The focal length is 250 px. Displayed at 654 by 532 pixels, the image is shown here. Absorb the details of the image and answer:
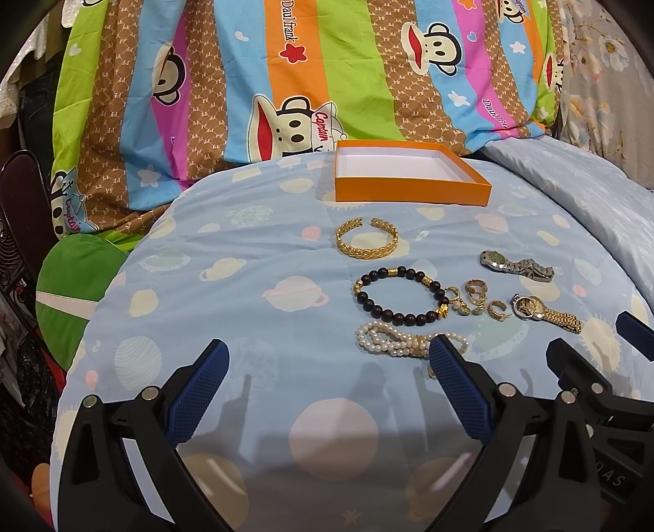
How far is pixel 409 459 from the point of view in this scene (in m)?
0.096

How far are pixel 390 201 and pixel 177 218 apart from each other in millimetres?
290

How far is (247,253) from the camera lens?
0.772 feet

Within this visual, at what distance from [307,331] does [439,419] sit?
0.335 feet

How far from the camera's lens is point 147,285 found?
0.208m

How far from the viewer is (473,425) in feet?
0.205

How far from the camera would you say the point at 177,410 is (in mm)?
60

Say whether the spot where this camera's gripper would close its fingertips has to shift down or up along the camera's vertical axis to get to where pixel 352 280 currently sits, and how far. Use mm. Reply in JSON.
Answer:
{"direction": "up", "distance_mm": 24}

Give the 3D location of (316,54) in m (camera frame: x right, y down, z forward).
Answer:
(-0.026, -0.511, 0.450)

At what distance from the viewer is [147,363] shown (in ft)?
0.471

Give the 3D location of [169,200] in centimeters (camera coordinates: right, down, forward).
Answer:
(-37.2, -15.4, 49.6)

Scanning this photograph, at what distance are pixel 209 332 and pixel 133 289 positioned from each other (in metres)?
0.122

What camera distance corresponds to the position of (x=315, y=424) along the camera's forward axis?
4.60 inches

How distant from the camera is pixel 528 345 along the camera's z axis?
13.2 centimetres

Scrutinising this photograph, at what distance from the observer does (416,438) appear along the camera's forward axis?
4.13 inches

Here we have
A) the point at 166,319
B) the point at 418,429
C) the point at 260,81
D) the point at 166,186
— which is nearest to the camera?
the point at 418,429

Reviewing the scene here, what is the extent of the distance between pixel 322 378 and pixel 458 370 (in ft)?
0.270

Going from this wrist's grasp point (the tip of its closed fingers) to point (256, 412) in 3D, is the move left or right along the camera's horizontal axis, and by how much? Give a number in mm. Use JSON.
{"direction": "left", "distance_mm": 40}

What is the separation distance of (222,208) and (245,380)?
9.60 inches

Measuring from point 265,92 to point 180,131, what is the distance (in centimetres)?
24.2

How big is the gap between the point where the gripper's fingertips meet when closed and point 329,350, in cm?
2.9

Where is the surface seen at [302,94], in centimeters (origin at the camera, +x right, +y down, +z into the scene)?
(-5.5, -38.4, 46.9)

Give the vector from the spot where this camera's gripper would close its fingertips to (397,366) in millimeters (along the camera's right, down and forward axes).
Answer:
(43, 26, 9)

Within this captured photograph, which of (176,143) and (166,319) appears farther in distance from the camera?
(176,143)

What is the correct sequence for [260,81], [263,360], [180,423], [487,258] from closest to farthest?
[180,423] < [263,360] < [487,258] < [260,81]

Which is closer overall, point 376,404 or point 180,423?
point 180,423
